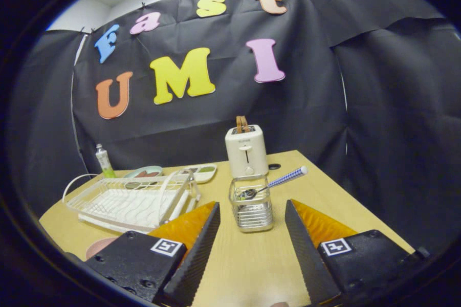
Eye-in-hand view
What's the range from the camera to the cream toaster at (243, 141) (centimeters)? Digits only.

47.7

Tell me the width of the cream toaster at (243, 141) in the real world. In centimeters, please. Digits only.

11.4

